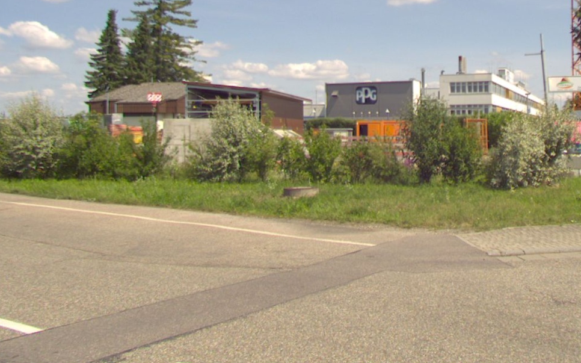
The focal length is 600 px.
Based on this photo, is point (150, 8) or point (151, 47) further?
point (151, 47)

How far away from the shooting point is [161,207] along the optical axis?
13.9 metres

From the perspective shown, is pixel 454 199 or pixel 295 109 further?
pixel 295 109

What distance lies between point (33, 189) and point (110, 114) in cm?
4160

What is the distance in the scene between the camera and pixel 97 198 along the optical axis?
15.6 m

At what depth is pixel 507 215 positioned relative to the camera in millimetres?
10218

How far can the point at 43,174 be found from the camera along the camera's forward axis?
2182cm

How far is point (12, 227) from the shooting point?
1115 centimetres

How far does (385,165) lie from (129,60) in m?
55.6

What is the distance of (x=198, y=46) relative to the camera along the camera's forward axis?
69.6m

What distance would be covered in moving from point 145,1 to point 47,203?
60.8 m

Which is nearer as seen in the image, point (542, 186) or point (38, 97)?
point (542, 186)

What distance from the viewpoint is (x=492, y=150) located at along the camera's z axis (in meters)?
16.5

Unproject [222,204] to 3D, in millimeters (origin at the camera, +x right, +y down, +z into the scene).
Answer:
(-1363, 435, 12902)

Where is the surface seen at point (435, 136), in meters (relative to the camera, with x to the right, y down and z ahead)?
(3.98, -1.18, 16.09)

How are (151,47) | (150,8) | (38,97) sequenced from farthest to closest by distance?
(151,47)
(150,8)
(38,97)

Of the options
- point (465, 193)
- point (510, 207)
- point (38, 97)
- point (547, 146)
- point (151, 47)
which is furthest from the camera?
point (151, 47)

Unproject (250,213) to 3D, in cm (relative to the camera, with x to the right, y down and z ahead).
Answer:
(-76, 59, 1227)

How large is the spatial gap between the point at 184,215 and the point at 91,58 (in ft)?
197

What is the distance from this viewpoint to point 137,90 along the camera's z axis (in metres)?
63.8

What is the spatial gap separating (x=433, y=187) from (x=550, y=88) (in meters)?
5.25

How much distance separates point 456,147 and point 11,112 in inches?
601

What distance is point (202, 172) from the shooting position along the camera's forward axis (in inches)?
755
